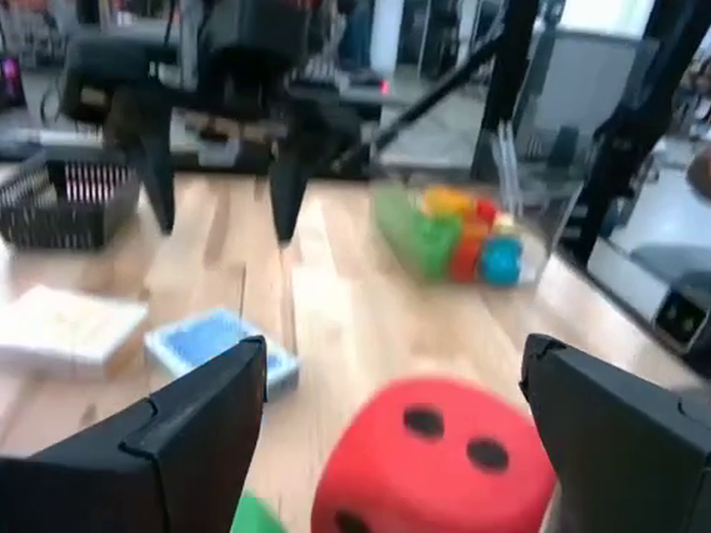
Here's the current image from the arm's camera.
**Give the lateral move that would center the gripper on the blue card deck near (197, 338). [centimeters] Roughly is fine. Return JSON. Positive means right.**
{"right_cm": -12}

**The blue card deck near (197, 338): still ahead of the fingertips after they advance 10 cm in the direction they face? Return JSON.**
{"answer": true}

